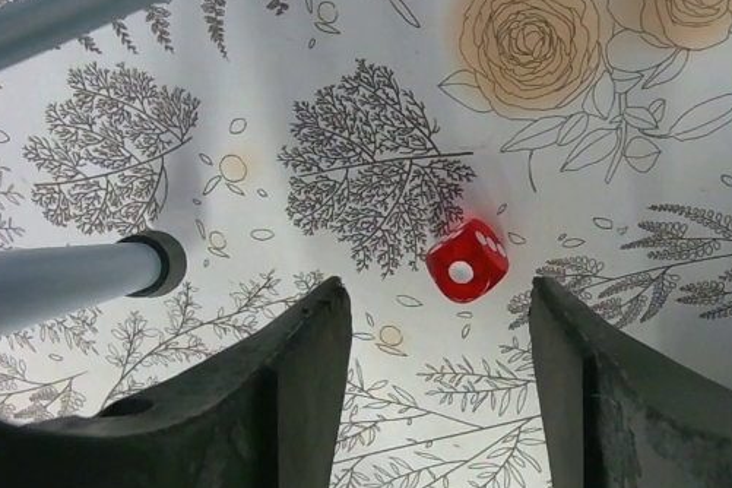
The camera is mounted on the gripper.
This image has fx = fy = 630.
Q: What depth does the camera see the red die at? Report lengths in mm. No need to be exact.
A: 171 mm
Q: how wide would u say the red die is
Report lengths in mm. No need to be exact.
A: 21 mm
